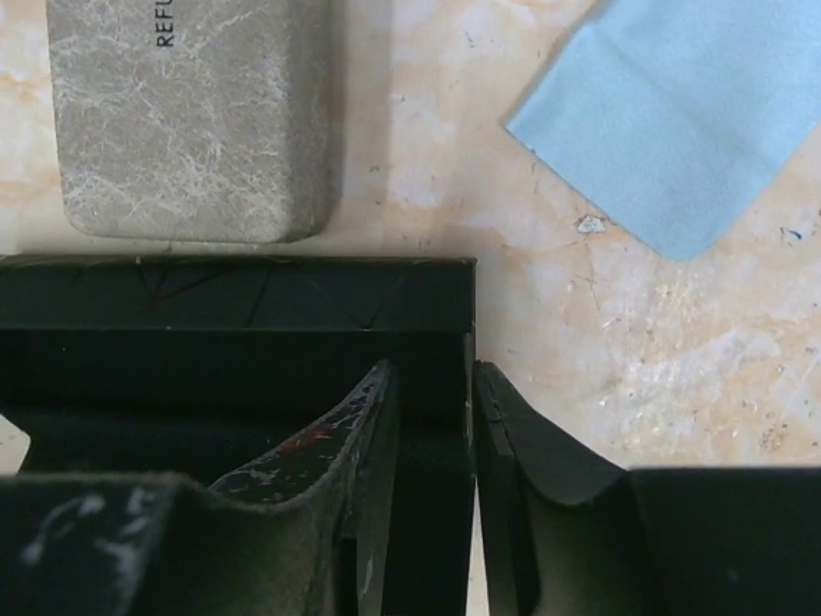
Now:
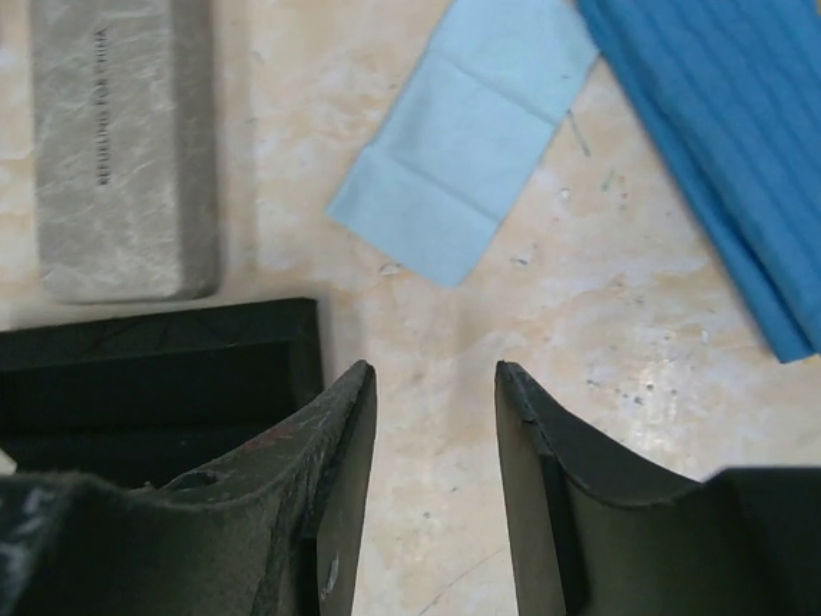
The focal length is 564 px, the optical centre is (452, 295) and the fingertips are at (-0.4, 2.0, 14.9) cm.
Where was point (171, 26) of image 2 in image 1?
out of view
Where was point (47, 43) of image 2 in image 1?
out of view
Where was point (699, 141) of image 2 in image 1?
out of view
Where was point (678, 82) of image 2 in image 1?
out of view
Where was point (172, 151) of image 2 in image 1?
out of view
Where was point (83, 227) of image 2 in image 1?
[131, 116]
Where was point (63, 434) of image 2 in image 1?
[97, 411]
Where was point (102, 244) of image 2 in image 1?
[162, 148]
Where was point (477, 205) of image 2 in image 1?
[745, 139]
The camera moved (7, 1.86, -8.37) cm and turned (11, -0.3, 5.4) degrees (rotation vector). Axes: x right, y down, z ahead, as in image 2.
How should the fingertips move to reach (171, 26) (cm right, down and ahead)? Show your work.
Match in image 1: out of view, so can't triangulate
Depth: about 23.5 cm
Right of the camera: about -11.9 cm
Down from the camera: about -11.4 cm
Offset = (right, down, depth) - fingertips = (-11.9, -11.4, 23.5) - (-0.4, 2.0, 14.9) = (-11.5, -13.4, 8.6) cm
Between the fingers? no
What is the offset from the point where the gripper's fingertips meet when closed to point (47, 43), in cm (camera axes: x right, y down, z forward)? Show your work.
Match in image 1: out of view, so can't triangulate
Depth: about 23.7 cm
Right of the camera: about -17.3 cm
Down from the camera: about -10.8 cm
Offset = (right, down, depth) - fingertips = (-17.3, -10.8, 23.7) - (-0.4, 2.0, 14.9) = (-16.9, -12.8, 8.8) cm
Between the fingers? no
